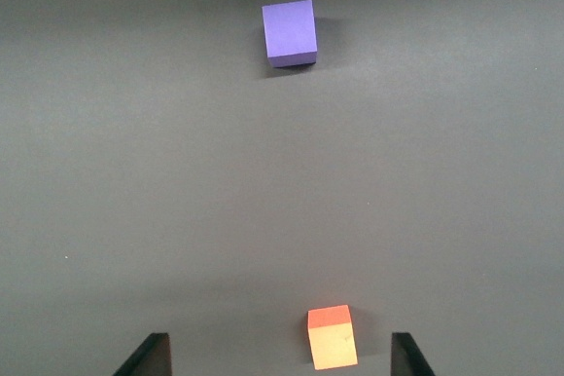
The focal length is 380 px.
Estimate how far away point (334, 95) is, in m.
0.516
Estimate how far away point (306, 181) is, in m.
0.536
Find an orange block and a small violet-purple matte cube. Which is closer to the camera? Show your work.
Orange block: at (331, 333), depth ≈ 50.9 cm
Small violet-purple matte cube: at (288, 21), depth ≈ 45.3 cm
Comparison: 45.3 < 50.9
Answer: small violet-purple matte cube
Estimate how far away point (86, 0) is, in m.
0.507
